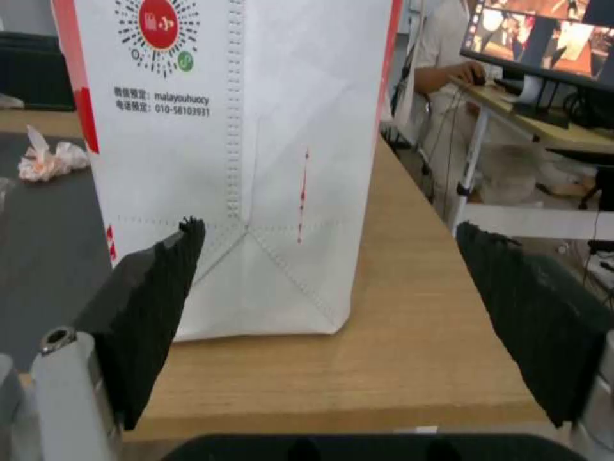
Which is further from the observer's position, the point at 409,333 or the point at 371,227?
the point at 371,227

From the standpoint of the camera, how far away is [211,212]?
0.762ft

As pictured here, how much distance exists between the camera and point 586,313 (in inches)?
3.02

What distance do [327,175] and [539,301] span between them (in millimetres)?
166

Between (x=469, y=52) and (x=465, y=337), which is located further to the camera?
(x=469, y=52)

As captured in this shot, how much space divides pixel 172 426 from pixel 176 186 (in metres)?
0.148

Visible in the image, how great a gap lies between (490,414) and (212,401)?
257 millimetres

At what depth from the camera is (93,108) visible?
0.658 ft

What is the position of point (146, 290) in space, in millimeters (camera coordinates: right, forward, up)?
(-47, 89, -13)

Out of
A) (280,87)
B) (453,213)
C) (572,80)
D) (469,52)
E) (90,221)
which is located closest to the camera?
(280,87)

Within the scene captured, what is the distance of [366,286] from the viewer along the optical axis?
37.9 cm

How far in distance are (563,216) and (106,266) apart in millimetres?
2021

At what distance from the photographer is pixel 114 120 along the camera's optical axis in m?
0.203

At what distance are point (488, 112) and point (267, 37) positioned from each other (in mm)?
1311

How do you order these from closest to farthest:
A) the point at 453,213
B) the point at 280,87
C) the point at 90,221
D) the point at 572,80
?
the point at 280,87 < the point at 90,221 < the point at 572,80 < the point at 453,213

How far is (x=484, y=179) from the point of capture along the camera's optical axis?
1613 millimetres

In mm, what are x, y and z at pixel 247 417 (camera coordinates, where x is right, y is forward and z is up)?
(-52, 263, -119)

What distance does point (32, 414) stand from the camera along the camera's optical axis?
66 millimetres

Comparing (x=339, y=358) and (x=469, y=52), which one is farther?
(x=469, y=52)

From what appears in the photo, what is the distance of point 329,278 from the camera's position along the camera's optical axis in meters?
0.282

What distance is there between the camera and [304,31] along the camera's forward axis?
0.664ft

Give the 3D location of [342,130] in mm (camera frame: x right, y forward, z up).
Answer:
(25, 232, 55)

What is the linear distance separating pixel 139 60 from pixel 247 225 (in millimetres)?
107
